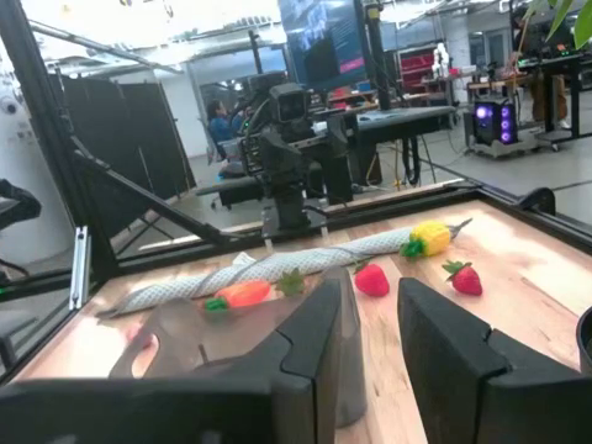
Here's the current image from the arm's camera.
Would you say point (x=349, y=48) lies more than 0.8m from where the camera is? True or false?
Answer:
true
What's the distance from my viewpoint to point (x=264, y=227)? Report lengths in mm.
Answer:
The camera is 784mm from point (x=264, y=227).
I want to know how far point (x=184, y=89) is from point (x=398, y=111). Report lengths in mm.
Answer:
About 4368mm, straight-line.
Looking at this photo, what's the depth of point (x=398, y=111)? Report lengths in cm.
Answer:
The camera is 133.3cm from point (x=398, y=111).
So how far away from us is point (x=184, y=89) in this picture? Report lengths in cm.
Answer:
Its depth is about 513.3cm.
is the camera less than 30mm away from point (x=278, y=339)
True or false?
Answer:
false
